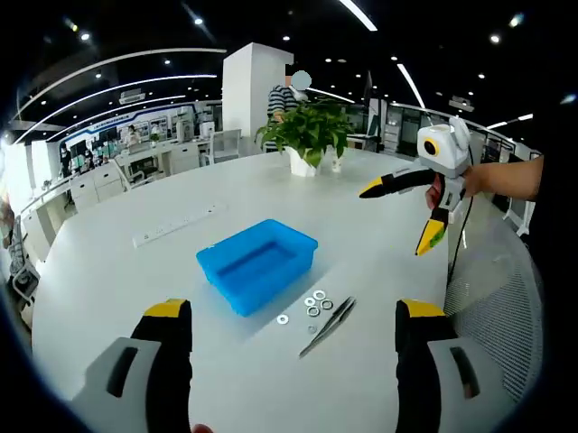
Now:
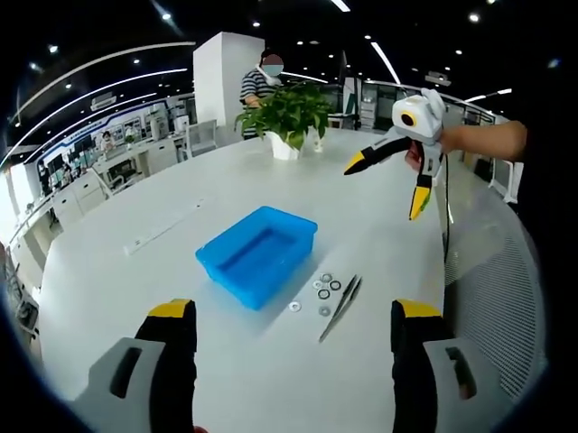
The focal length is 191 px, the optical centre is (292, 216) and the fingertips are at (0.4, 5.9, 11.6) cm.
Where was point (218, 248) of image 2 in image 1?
[219, 253]
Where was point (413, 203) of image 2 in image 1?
[422, 236]
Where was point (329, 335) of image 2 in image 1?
[311, 352]
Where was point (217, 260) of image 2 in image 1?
[216, 264]
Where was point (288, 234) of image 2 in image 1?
[289, 248]
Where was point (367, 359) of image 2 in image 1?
[352, 374]
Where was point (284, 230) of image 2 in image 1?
[286, 244]
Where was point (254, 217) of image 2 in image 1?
[258, 228]
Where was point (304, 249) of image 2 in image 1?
[303, 265]
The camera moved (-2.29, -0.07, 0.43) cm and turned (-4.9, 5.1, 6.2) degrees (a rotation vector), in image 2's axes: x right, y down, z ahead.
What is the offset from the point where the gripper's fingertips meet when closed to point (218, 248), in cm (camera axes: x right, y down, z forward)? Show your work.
In image 1: (219, 253)
Lens distortion: small
Corrected for the turn = (219, 253) rotated by (4.9, -5.1, -6.2) degrees = (204, 246)
Shift in x = 204 − 218 = -14 px
Pixels from centre = 204 − 292 = -88 px
Depth = (focal length × move right − pixels from centre × move ahead) / shift = (191 × (-2.29) − (-88) × 0.43) / (-14) = (-437.39 − (-37.84)) / (-14) = -399.55 / (-14) = 28.5 cm
Right of the camera ≈ -11.9 cm
Down from the camera ≈ 5.1 cm
Offset = (right, down, depth) − fingertips = (-11.9, 5.1, 28.5) − (0.4, 5.9, 11.6) = (-12.3, -0.8, 16.9) cm
Between the fingers? no
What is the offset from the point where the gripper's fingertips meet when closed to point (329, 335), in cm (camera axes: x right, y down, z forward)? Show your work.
In image 1: (311, 352)
Lens distortion: noticeable, but triangulation still works here
Corrected for the turn = (311, 352) rotated by (4.9, -5.1, -6.2) degrees = (306, 326)
Shift in x = 306 − 329 = -23 px
Pixels from centre = 306 − 292 = 14 px
Depth = (focal length × move right − pixels from centre × move ahead) / shift = (191 × (-2.29) − 14 × 0.43) / (-23) = (-437.39 − 6.02) / (-23) = -443.41 / (-23) = 19.3 cm
Right of the camera ≈ 4.4 cm
Down from the camera ≈ 14.3 cm
Offset = (right, down, depth) − fingertips = (4.4, 14.3, 19.3) − (0.4, 5.9, 11.6) = (4.0, 8.4, 7.7) cm
Between the fingers? no
